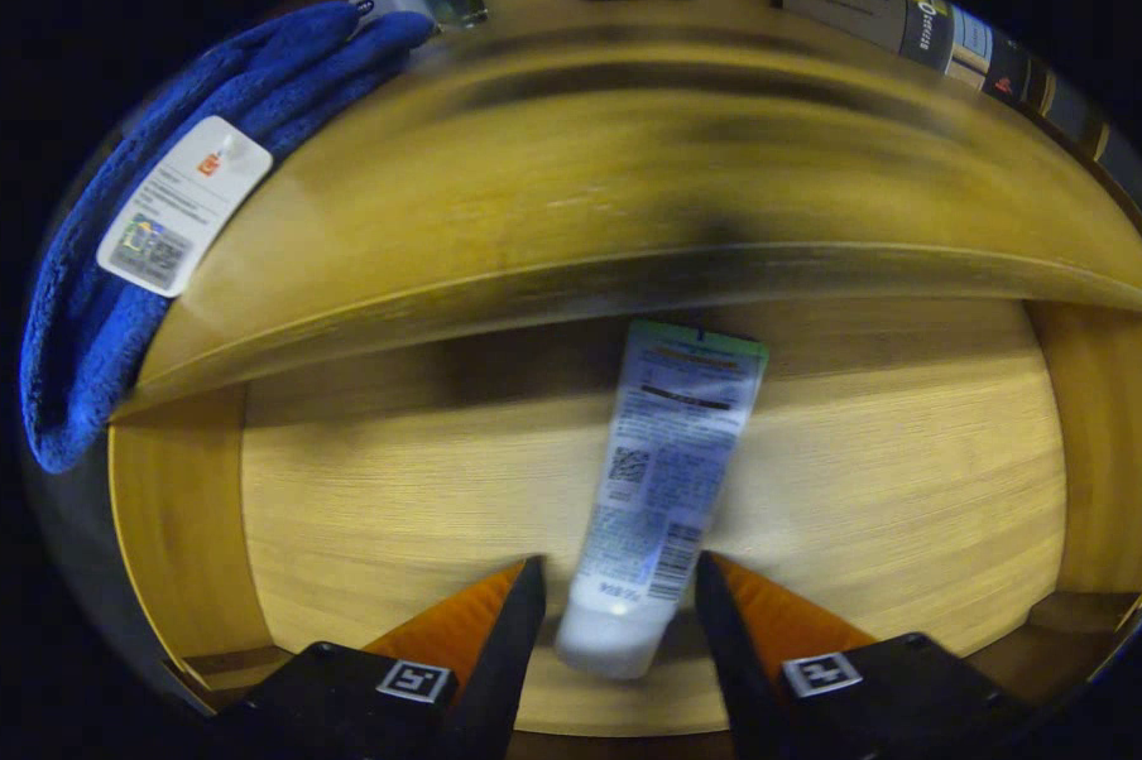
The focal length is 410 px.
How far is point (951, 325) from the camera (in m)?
0.16
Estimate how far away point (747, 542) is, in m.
0.15
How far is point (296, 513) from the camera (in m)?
0.16
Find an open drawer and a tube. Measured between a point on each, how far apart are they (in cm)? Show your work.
Open drawer: at (911, 469), depth ≈ 14.6 cm
Tube: at (668, 494), depth ≈ 13.6 cm
Gap across the image ≈ 11.1 cm
Depth gap = 14.6 - 13.6 = 1.0 cm
Straight-line distance = √(gap across the image² + depth gap²) = √(11.1² + 1.0²) = 11.1 cm
